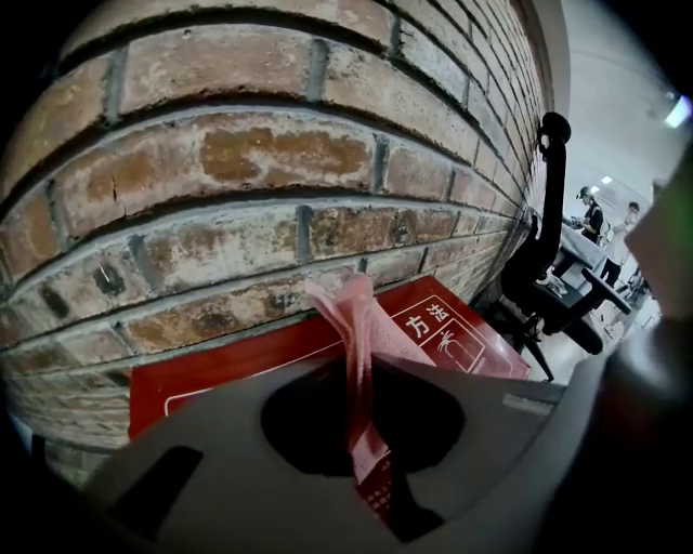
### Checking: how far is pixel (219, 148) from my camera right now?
About 0.062 metres

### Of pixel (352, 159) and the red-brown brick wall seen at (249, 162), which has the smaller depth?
The red-brown brick wall seen at (249, 162)

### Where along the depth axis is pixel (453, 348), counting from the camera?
About 0.134 metres

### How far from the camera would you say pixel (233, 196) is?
About 0.081 metres

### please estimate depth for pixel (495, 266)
About 0.815 metres

